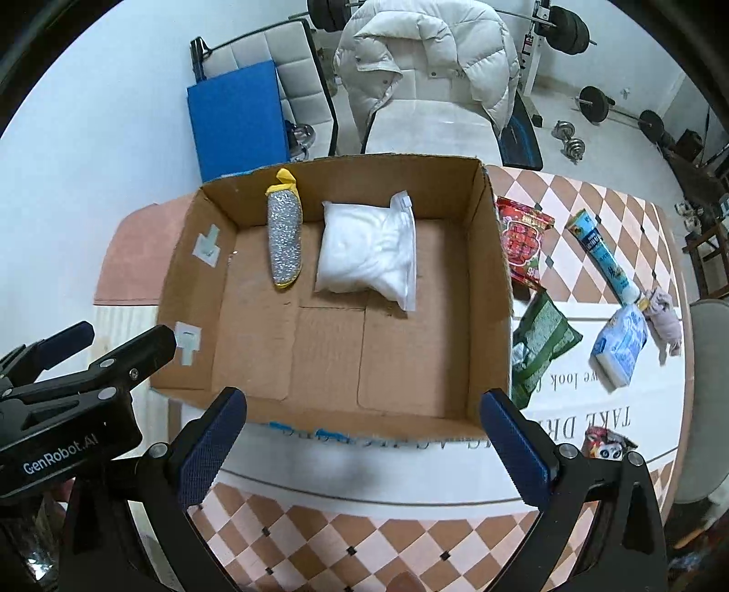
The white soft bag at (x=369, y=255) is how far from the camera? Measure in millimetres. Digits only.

271

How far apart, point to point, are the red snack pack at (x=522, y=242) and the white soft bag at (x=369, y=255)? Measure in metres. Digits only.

0.183

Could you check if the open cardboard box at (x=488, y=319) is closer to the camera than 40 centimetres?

Yes

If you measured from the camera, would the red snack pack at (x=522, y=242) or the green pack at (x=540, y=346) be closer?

green pack

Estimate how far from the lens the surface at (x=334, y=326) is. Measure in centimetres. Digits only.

31.7

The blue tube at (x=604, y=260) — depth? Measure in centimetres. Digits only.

27.6

